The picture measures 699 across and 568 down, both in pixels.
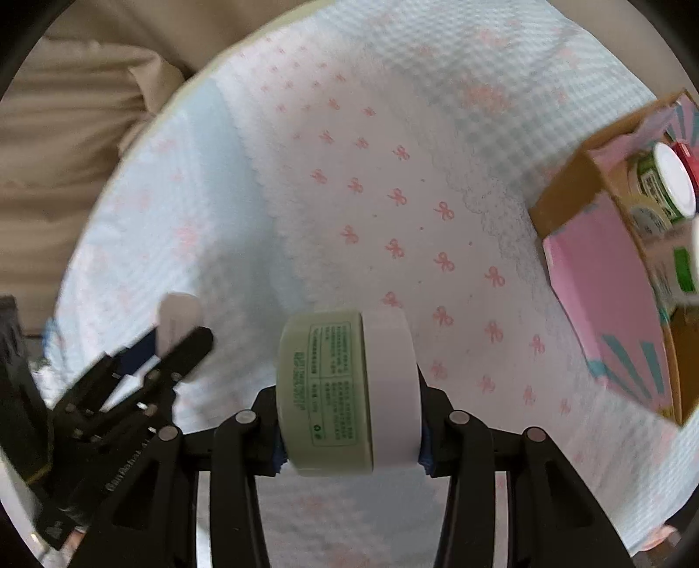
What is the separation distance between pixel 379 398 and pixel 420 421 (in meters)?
0.016

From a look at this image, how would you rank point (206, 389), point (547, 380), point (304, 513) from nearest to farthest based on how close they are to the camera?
point (547, 380), point (304, 513), point (206, 389)

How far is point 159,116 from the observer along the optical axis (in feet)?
1.109

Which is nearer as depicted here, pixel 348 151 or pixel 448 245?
pixel 448 245

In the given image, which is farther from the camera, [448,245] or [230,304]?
[230,304]

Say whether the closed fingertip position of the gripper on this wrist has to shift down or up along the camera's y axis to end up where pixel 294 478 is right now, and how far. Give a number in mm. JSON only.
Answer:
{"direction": "down", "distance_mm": 135}

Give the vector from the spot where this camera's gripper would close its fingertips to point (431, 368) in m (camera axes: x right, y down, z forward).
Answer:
(0.059, 0.015, 0.055)

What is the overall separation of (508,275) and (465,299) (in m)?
0.039

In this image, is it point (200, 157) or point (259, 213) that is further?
point (200, 157)

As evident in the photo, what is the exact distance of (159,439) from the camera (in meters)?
0.061

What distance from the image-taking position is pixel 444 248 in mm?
188

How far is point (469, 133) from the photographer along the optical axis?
18.1cm

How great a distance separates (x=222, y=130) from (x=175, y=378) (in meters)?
0.298

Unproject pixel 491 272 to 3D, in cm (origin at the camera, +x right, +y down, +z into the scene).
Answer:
(10.5, -1.9, 17.6)

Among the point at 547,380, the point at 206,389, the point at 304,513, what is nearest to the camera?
the point at 547,380

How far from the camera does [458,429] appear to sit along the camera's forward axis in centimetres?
7.0

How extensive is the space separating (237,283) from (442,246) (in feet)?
0.601

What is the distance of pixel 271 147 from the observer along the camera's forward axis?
23.6cm

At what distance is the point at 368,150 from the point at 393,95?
7.2 centimetres

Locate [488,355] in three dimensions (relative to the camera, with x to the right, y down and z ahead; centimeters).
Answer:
(10.2, 4.1, 17.3)

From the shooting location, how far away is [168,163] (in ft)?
0.970

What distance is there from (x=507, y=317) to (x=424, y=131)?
16.8cm

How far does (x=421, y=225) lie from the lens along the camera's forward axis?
19.3cm

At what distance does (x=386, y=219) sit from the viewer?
201 millimetres

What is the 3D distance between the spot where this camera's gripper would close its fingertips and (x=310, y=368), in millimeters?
51

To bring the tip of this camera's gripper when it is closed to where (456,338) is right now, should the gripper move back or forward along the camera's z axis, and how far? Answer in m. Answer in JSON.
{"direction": "forward", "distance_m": 0.052}

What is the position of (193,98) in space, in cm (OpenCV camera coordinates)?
(-26.4, -33.9, 29.7)
